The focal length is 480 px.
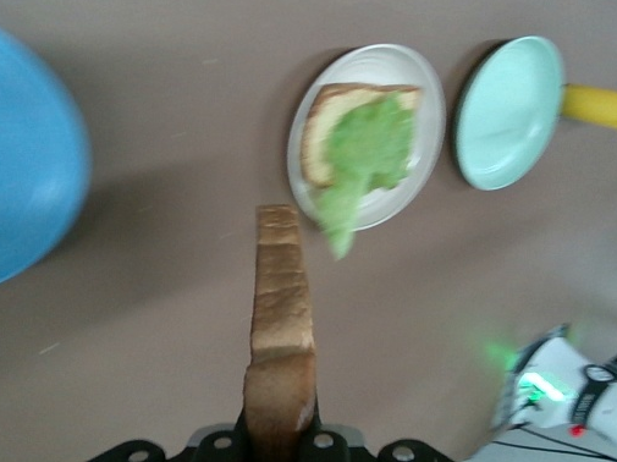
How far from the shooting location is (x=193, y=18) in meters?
0.378

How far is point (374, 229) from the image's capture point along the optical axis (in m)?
0.592

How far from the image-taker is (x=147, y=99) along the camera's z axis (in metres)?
0.383

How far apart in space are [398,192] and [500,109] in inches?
7.69

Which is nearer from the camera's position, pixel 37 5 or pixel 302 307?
pixel 302 307

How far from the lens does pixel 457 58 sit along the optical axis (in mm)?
553

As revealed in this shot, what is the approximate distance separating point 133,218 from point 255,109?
0.485ft

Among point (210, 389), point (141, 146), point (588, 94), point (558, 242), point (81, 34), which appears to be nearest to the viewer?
point (81, 34)

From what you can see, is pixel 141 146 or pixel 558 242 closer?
pixel 141 146

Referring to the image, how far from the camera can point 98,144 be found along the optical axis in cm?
37.7

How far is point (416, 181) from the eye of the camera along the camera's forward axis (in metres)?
0.570

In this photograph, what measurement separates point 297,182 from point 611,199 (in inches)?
30.18

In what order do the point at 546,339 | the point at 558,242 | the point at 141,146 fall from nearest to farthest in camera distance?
the point at 141,146, the point at 558,242, the point at 546,339

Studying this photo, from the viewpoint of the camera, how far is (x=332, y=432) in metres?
0.122

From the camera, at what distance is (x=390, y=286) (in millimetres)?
654

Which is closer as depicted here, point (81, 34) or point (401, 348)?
point (81, 34)

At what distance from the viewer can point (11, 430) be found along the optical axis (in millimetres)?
431

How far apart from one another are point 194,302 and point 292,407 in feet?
1.244

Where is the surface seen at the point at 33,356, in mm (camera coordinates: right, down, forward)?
(-241, 110, 415)

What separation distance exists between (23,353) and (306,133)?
0.318 metres

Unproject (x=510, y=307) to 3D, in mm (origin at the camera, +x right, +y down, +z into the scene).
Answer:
(375, 142, 876)

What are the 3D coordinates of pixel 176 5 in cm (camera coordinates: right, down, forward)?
(-10.3, -17.7, 36.8)

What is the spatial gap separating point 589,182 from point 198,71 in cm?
76.3
